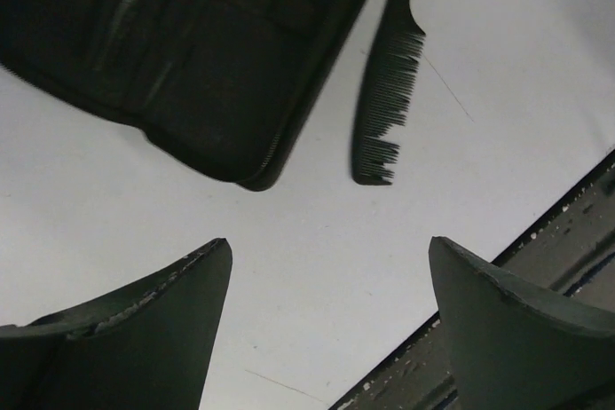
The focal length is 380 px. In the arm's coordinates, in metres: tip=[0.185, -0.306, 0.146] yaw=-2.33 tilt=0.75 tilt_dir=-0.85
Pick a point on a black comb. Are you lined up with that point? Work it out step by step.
Black comb: at (399, 41)
Going straight down, the gripper lands at: (315, 200)
Error right in the picture ≈ 0.060 m
Error up in the picture ≈ 0.114 m
Picture right, in the arm's axes = (cos(yaw), sin(yaw)) = (cos(-2.33), sin(-2.33)) = (-0.688, -0.725)
Picture up, in the arm's axes = (-sin(yaw), cos(yaw)) = (0.725, -0.688)
Move = error right × picture right + error up × picture up = 0.060 × (-0.688, -0.725) + 0.114 × (0.725, -0.688) = (0.041, -0.122) m
Target = tip + move = (0.185, -0.306) + (0.041, -0.122) = (0.226, -0.428) m
Length of the move = √(0.041² + (-0.122)²) = 0.129 m
Lined up (within 0.02 m)? 0.129 ≥ 0.02, so no
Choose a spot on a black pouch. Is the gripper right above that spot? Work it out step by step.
Black pouch: at (195, 61)
Going straight down, the gripper lands at: (315, 200)
Error right in the picture ≈ -0.079 m
Error up in the picture ≈ 0.095 m
Picture right, in the arm's axes = (cos(yaw), sin(yaw)) = (cos(-2.33), sin(-2.33)) = (-0.688, -0.725)
Picture up, in the arm's axes = (-sin(yaw), cos(yaw)) = (0.725, -0.688)
Move = error right × picture right + error up × picture up = -0.079 × (-0.688, -0.725) + 0.095 × (0.725, -0.688) = (0.123, -0.008) m
Target = tip + move = (0.185, -0.306) + (0.123, -0.008) = (0.308, -0.314) m
Length of the move = √(0.123² + (-0.008)²) = 0.123 m
Lined up (within 0.02 m)? 0.123 ≥ 0.02, so no
